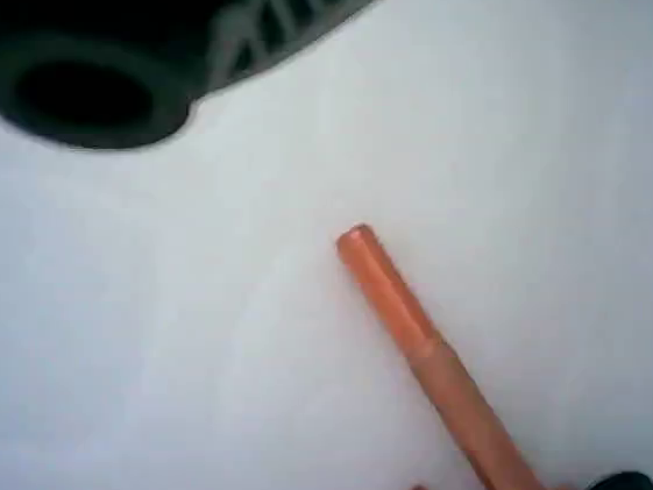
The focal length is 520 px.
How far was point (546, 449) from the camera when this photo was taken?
0.27 metres

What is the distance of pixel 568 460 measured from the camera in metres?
0.27

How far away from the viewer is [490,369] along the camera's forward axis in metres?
0.26

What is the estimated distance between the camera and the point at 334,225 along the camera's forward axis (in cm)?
24.9

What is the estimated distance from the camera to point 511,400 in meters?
0.27

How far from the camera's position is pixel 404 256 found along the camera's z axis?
25.2cm
